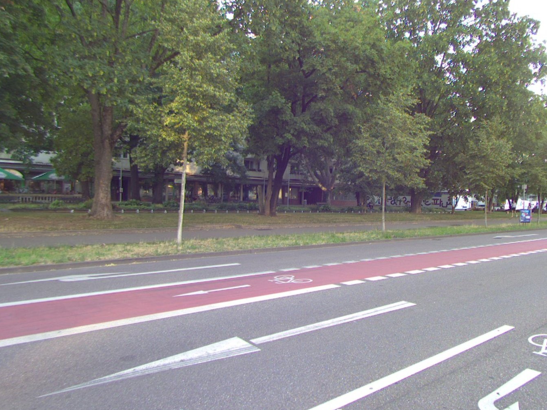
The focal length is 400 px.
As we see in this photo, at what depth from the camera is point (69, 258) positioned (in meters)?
9.77

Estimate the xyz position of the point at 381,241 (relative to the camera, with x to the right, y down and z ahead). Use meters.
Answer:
(4.40, 1.43, 16.16)

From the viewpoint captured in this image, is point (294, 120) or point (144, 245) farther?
point (294, 120)

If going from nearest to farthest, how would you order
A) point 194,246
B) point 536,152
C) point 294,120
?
point 194,246, point 294,120, point 536,152

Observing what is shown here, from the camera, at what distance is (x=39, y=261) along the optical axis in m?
9.36

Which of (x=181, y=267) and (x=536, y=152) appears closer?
(x=181, y=267)

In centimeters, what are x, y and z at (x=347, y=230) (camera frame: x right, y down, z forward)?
(357, 118, 1924)

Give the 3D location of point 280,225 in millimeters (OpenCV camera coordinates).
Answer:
(387, 1023, 20314)

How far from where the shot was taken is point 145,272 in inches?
344

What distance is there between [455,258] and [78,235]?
12324mm

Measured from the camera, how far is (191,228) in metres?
17.4

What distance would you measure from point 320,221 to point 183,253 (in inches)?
502

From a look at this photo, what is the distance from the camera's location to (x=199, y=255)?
446 inches

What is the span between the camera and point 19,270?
8.85m

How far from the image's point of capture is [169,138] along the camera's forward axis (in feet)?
38.2

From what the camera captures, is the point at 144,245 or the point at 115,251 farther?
the point at 144,245

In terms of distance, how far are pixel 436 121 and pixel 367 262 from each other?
1909cm

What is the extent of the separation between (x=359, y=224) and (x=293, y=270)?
15138mm

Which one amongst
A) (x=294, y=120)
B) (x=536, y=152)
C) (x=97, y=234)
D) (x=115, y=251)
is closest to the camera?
(x=115, y=251)

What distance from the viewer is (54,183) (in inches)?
1588

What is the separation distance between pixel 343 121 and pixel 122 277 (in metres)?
13.5

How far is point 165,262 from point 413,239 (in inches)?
441

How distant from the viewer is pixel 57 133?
1823 centimetres
